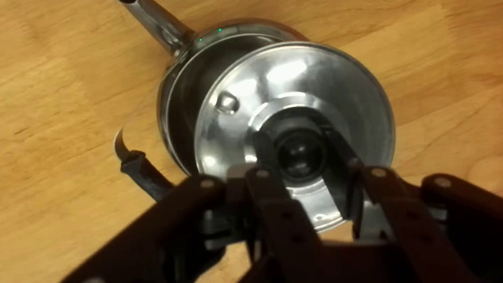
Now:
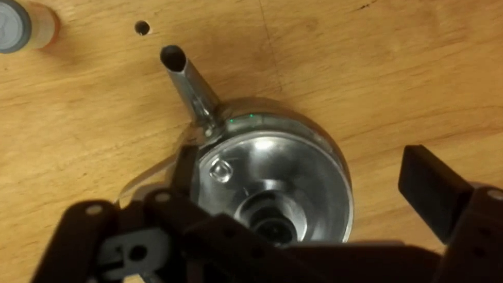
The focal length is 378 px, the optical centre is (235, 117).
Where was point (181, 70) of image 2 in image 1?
moved
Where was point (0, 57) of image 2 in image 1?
out of view
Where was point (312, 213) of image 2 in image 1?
moved
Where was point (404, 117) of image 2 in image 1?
hidden
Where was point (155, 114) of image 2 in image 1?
[6, 59]
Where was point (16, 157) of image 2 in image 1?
out of view
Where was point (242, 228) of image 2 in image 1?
on the gripper
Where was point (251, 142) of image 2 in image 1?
moved
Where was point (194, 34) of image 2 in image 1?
out of view
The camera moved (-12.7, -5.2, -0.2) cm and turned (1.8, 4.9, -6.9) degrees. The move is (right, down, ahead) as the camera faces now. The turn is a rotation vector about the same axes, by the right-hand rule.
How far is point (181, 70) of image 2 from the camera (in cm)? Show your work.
Same point in image 1: it moved, so can't triangulate
Depth ≈ 18.7 cm
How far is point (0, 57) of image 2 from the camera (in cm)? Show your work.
Same point in image 1: out of view, so can't triangulate
Depth ≈ 24.5 cm
